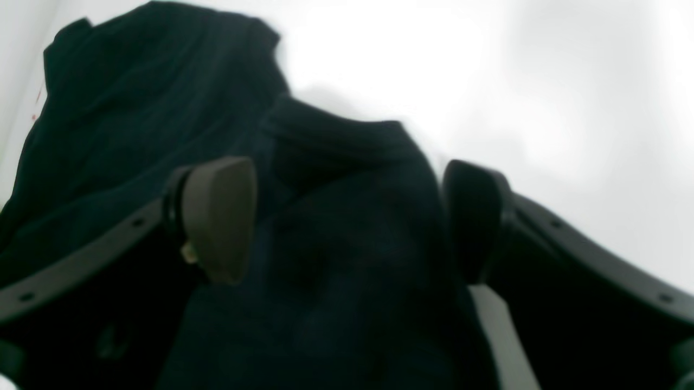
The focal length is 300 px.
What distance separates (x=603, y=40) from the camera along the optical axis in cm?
9.6

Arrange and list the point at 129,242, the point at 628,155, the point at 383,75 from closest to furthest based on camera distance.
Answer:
1. the point at 129,242
2. the point at 628,155
3. the point at 383,75

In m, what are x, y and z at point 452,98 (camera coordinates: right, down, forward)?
(0.042, -0.038, 0.118)

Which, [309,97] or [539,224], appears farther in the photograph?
[309,97]

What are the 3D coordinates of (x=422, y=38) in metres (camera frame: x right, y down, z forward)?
(0.033, -0.069, 0.129)

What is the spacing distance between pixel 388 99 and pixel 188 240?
0.320 ft

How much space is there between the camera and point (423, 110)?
12.3cm

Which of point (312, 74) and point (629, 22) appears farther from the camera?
point (312, 74)

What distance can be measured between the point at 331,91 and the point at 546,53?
0.089m

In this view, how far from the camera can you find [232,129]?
14.9cm

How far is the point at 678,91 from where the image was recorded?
85 mm

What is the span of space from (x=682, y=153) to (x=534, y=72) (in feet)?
0.159

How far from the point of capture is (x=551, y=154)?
9.8 cm

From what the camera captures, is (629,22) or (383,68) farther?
(383,68)

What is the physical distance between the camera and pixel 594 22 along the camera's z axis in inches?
3.88

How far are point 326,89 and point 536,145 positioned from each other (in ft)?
0.317

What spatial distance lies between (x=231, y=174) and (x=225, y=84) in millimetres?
94

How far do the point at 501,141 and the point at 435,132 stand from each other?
0.024 meters

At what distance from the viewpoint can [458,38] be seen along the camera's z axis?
0.121m

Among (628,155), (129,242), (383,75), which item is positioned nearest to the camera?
(129,242)

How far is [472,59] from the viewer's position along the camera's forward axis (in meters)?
0.117

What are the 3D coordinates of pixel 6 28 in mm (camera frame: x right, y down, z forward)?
(-558, -272, 470)

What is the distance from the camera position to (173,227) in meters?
0.069
